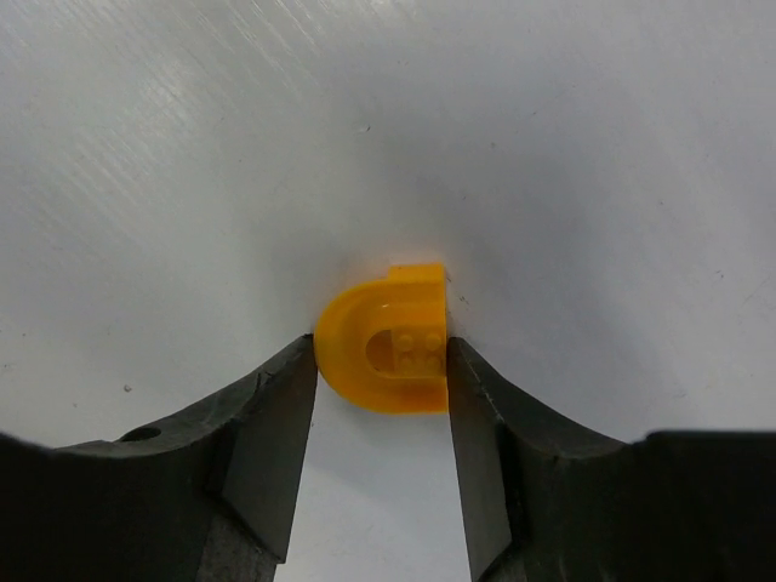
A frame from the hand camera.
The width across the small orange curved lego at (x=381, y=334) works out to 1.5 inches.
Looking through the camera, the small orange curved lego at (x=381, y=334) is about 5.6 inches away.
